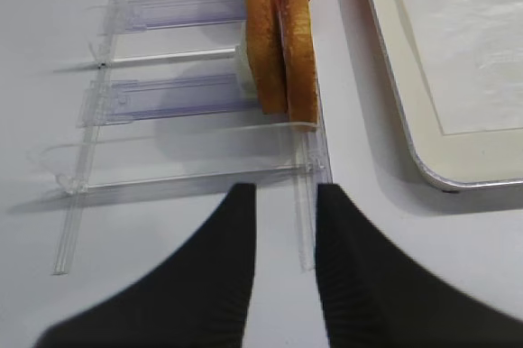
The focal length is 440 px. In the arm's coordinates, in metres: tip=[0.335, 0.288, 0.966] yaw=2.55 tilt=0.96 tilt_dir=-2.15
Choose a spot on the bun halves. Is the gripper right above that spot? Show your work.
Bun halves: pixel (284, 42)
Going straight down, the gripper lands at: (292, 317)
Gap right in the image ≈ -0.001 m
Gap up in the image ≈ 0.133 m
Image right, in the arm's axes = (cos(yaw), sin(yaw)) = (cos(2.55), sin(2.55)) = (-0.830, 0.558)
Image up, in the arm's axes = (-sin(yaw), cos(yaw)) = (-0.558, -0.830)
Move = gap right · image right + gap up · image up = -0.001 · (-0.830, 0.558) + 0.133 · (-0.558, -0.830) = (-0.073, -0.111) m
Goal = tip + move = (0.335, 0.288) + (-0.073, -0.111) = (0.262, 0.177) m
Distance to move = √((-0.073)² + (-0.111)²) = 0.133 m
Lined up (within 0.02 m)? 0.133 ≥ 0.02, so no
